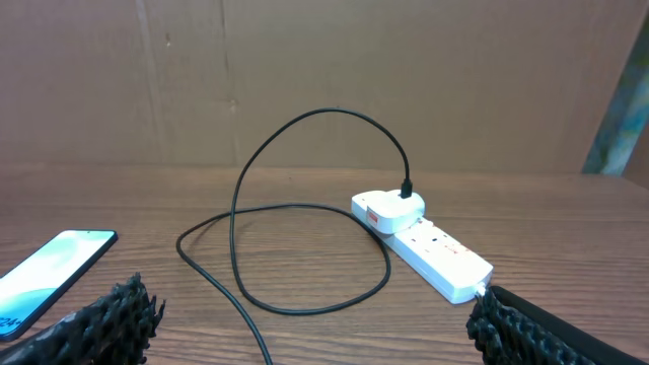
What's the spatial distance between pixel (531, 77) and pixel (364, 179)? Use a full sentence. -> The 3D distance between pixel (531, 77) and pixel (364, 179) comes to 33.4 cm.
For pixel (102, 347) and pixel (107, 56), whose distance to the camera is larger? Use a full sentence. -> Comparing pixel (107, 56) and pixel (102, 347), the more distant object is pixel (107, 56).
What's the distance from my viewpoint to pixel (531, 77)? Use a full sentence. -> From the look of it, pixel (531, 77) is 55.8 cm from the camera.
i need the depth for pixel (258, 158)
Use a full sentence. -> The camera sees pixel (258, 158) at a depth of 63.6 cm.
Please report the distance between the lens and pixel (178, 89). Use a full sentence. -> The picture puts pixel (178, 89) at a depth of 58.9 cm.
